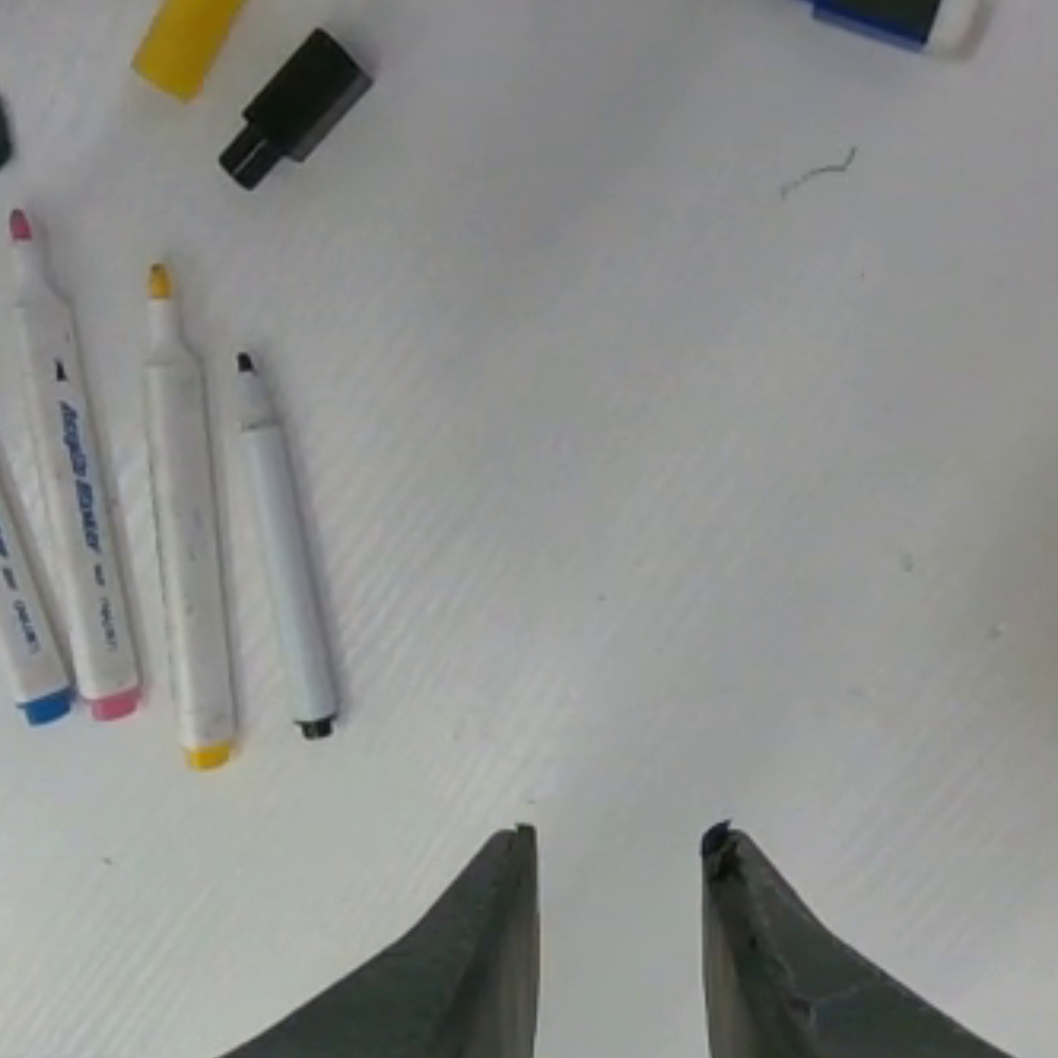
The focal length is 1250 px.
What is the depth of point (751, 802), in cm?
29.7
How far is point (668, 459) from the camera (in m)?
0.272
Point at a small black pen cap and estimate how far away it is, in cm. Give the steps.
Pixel: (322, 81)
Edges: (236, 175), (346, 56)
Apparent size = √((346 − 236)² + (175 − 56)²) = 162 px
True size ≈ 3.2 cm
Distance from the camera = focal length × true size / apparent size = 1250 × 3.2 / 162 = 24.7 cm
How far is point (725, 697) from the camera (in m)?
0.288
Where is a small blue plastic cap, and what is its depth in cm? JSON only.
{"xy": [46, 710], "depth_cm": 28.7}
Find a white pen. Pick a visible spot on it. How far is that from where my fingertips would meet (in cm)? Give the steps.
Where the fingertips would meet: at (620, 846), depth ≈ 14.9 cm
White pen: at (287, 551), depth ≈ 27.5 cm
Ahead = object depth − fingertip depth = 27.5 − 14.9 = 12.6 cm
Right of the fingertips ≈ -7.5 cm
Down from the fingertips ≈ -5.1 cm
Distance = √(ahead² + right² + down²) = √(12.6² + (-7.5)² + (-5.1)²) = 15.5 cm
